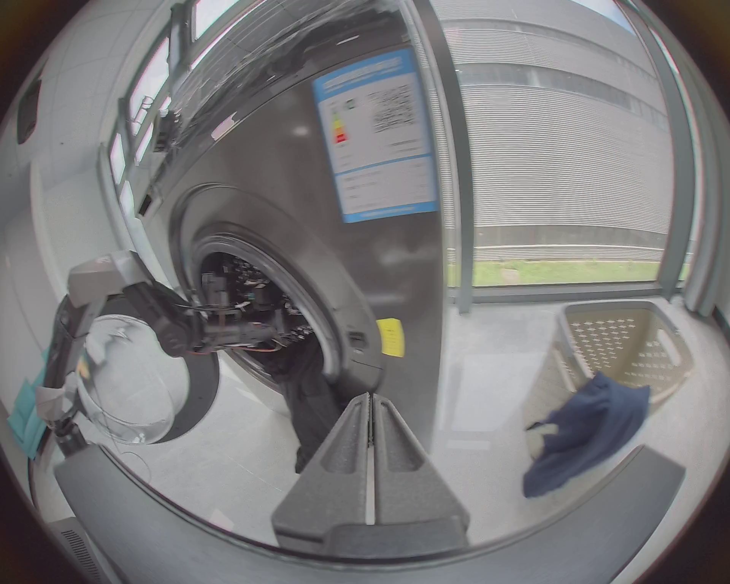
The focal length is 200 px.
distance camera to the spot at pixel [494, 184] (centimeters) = 69
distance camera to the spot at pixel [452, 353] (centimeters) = 73
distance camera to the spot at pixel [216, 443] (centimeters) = 54
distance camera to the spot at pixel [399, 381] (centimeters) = 25
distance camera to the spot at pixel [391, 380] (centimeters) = 26
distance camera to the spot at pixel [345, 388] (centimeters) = 32
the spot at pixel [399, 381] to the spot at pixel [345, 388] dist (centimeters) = 12
